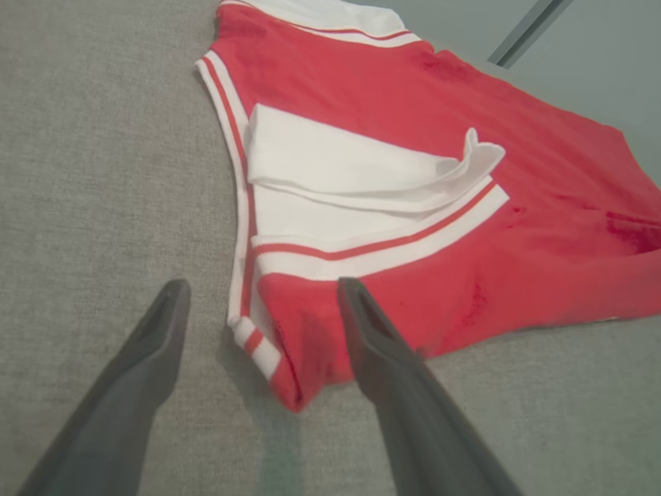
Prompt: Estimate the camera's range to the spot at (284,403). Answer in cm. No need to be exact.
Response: 12 cm

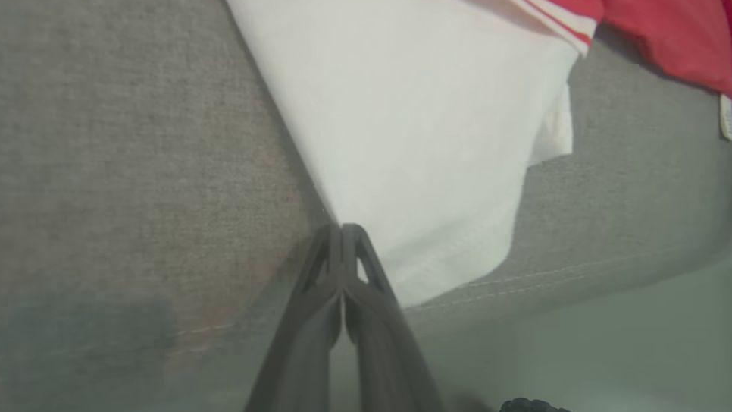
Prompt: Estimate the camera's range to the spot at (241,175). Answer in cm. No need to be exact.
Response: 10 cm

